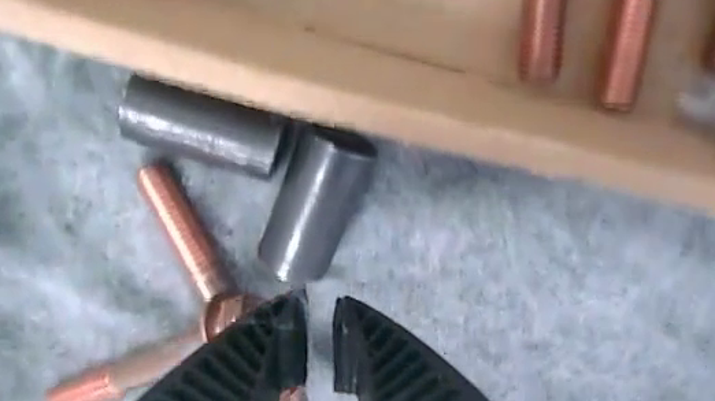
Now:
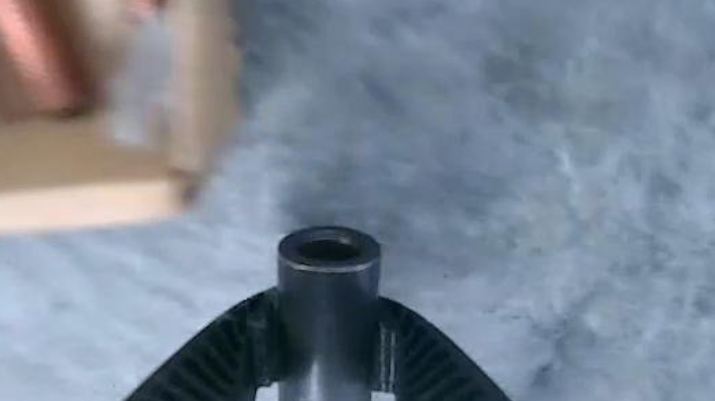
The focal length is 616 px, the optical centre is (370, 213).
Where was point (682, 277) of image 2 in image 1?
out of view
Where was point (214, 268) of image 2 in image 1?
[616, 257]
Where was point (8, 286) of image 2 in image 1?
[442, 221]
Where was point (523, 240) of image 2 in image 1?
out of view
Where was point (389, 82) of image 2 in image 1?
out of view
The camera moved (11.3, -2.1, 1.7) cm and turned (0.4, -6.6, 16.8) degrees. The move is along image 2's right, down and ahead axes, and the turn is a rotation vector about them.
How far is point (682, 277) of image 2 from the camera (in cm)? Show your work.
Match in image 1: out of view, so can't triangulate
Depth by eye ≈ 12.8 cm
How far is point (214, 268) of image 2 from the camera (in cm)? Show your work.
Match in image 1: (616, 257)
Lens distortion: small
Corrected for the turn = (616, 257) rotated by (-0.4, 6.6, -16.8) degrees = (705, 176)
Parallax in x = 705 - 214 = 491 px
Pixels from centre = 705 - 370 = 335 px
Depth = (focal length × move right - pixels from centre × move ahead) / parallax = (616 × 11.3 - 335 × 1.7) / 491 = (6960.8 - 569.5) / 491 = 6391.3 / 491 = 13.0 cm
